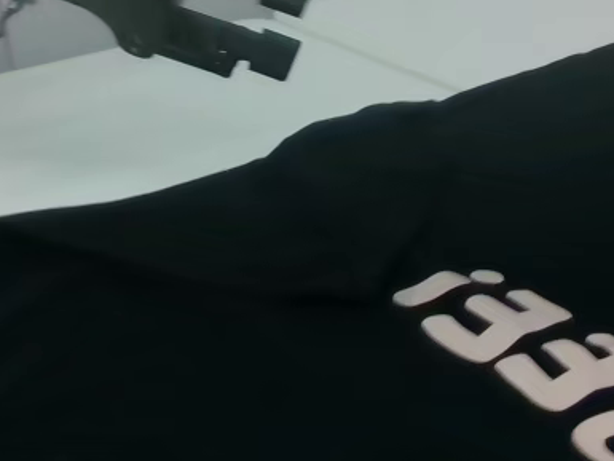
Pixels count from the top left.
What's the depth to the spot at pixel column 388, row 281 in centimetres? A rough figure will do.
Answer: About 43 cm.
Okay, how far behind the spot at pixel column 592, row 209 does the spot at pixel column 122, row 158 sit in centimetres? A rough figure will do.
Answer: About 9 cm.
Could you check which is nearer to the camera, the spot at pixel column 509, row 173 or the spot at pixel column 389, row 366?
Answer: The spot at pixel column 389, row 366.
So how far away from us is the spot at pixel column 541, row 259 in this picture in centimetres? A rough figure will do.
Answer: About 44 cm.
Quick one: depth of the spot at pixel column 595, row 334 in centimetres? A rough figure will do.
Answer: About 39 cm.
